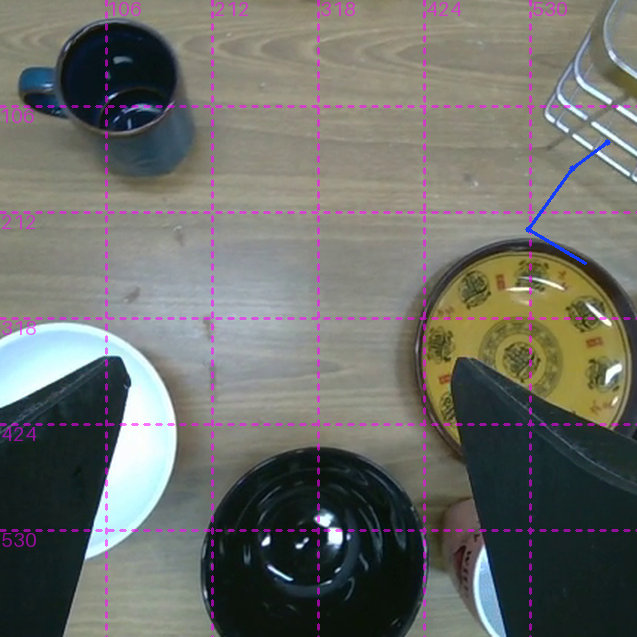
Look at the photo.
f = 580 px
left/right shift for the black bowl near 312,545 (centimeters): right by 0.6
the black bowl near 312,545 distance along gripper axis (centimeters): 2.1
